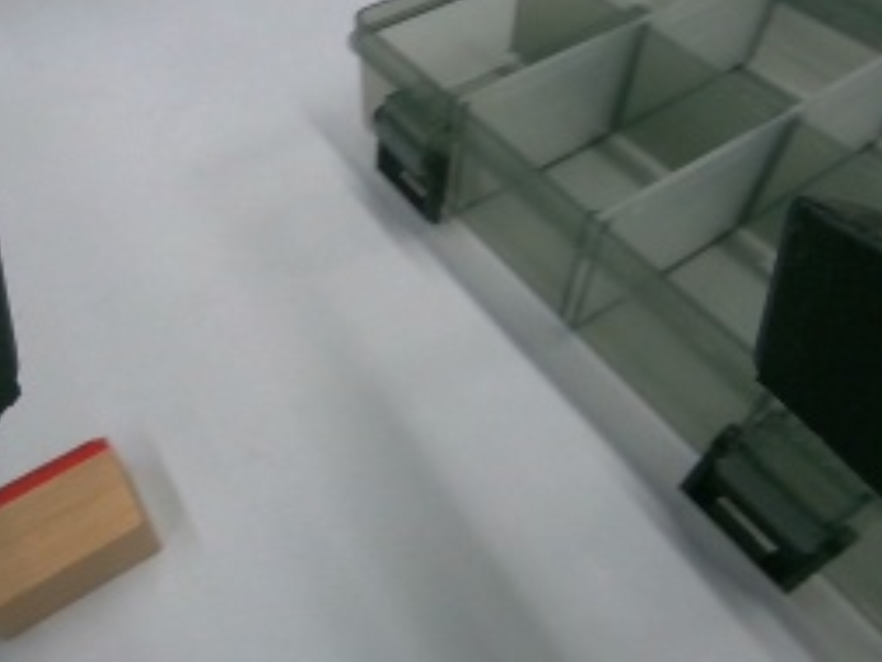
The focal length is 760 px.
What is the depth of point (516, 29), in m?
0.25
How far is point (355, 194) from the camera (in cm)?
22.9
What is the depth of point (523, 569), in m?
0.16
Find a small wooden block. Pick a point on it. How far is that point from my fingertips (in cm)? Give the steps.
Where the fingertips would meet: at (391, 285), depth ≈ 11.2 cm
Small wooden block: at (50, 534), depth ≈ 15.2 cm
Ahead = object depth − fingertip depth = 15.2 − 11.2 = 4.0 cm
Right of the fingertips ≈ -6.5 cm
Down from the fingertips ≈ 5.2 cm
Distance = √(ahead² + right² + down²) = √(4.0² + (-6.5)² + 5.2²) = 9.2 cm
